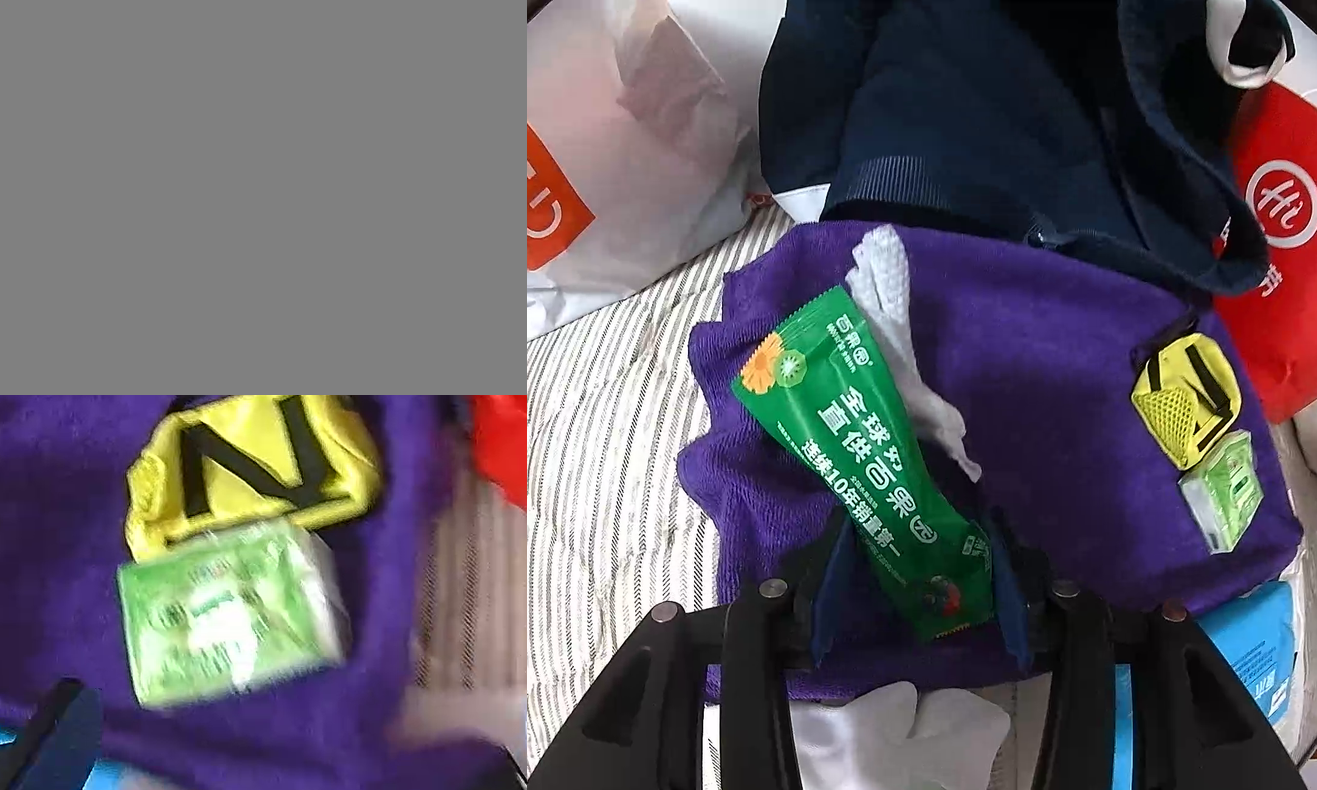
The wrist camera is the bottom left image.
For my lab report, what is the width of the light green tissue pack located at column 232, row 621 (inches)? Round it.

Around 3 inches.

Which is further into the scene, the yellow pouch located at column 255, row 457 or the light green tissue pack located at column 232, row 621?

The yellow pouch.

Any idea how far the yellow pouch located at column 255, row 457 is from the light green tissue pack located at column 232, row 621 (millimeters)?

Around 80 millimeters.

